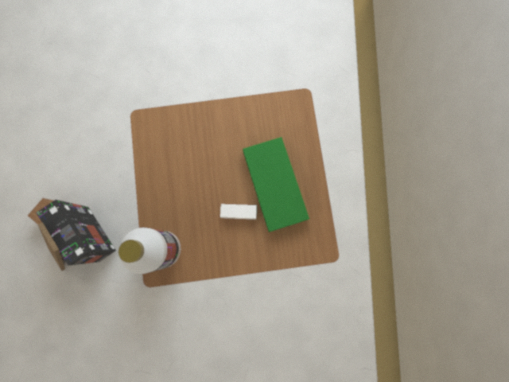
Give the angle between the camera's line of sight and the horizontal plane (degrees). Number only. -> 81
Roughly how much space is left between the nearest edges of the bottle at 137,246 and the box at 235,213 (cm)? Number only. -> 8.5
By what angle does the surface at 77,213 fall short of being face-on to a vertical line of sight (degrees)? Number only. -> 90
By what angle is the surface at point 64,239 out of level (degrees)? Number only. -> 0
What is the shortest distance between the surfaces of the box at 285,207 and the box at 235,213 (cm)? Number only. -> 0.6
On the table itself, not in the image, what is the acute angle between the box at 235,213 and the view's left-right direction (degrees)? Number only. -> 2
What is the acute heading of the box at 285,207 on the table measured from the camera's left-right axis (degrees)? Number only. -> 73
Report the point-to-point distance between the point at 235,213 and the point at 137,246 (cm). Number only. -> 18.9
